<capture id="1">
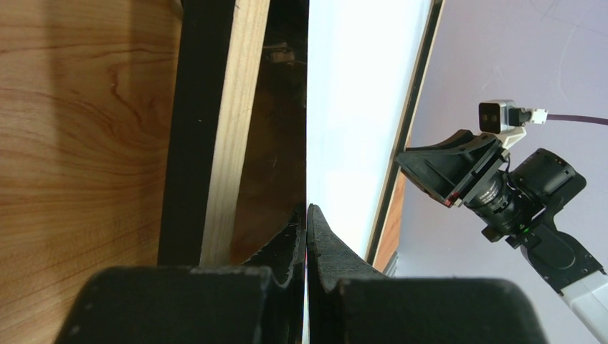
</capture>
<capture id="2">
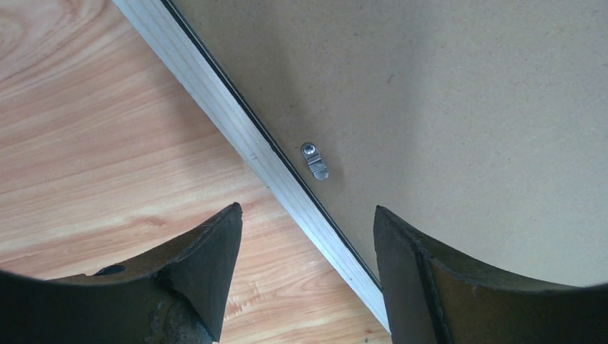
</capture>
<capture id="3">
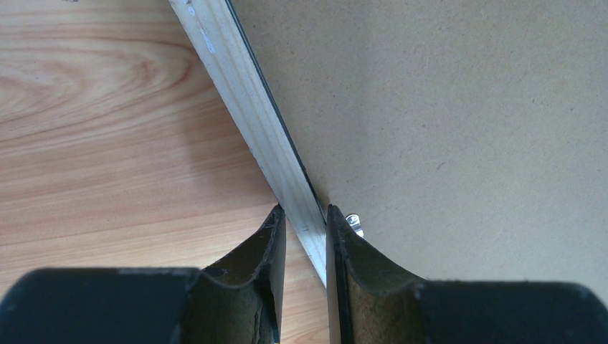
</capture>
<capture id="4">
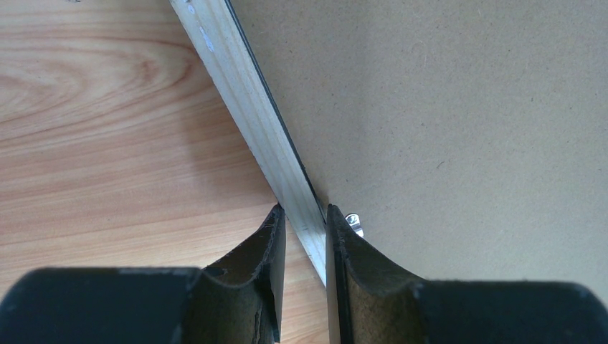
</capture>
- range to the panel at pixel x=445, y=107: 14.3 cm
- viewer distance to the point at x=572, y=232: 20.9 cm
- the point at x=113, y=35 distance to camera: 10.7 cm
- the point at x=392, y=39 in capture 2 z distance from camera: 13.7 cm
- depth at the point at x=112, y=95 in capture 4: 11.6 cm
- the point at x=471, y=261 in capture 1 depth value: 67.6 cm
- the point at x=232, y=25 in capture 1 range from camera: 8.1 cm
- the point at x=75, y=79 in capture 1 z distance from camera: 10.7 cm
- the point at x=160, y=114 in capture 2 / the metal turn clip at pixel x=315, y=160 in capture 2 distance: 8.1 cm
